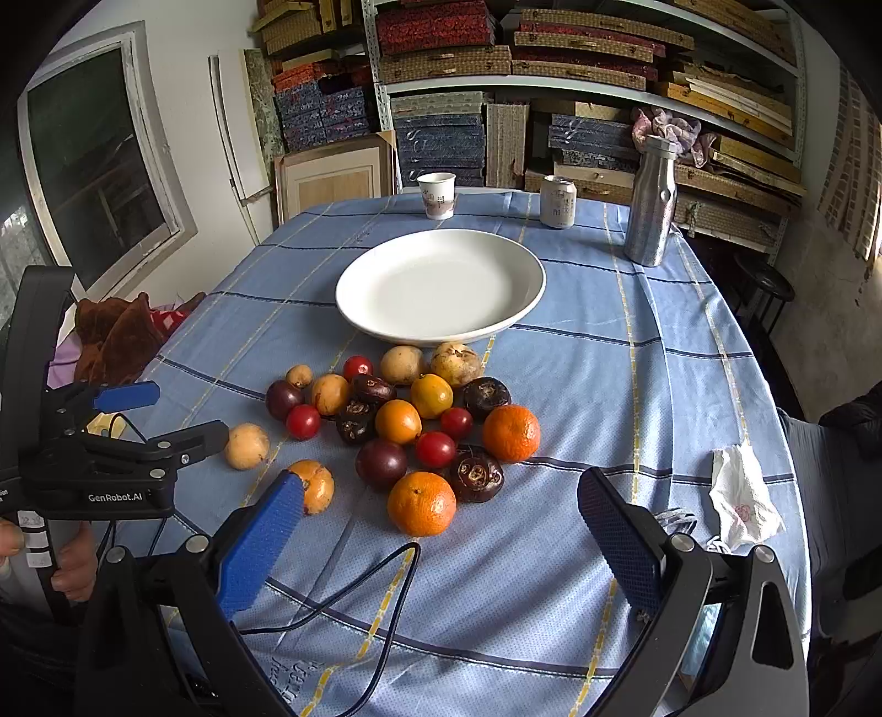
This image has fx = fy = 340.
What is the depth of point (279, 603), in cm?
19.1
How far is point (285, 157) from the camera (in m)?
1.29
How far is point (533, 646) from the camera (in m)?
0.16
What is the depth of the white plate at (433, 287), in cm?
40.6
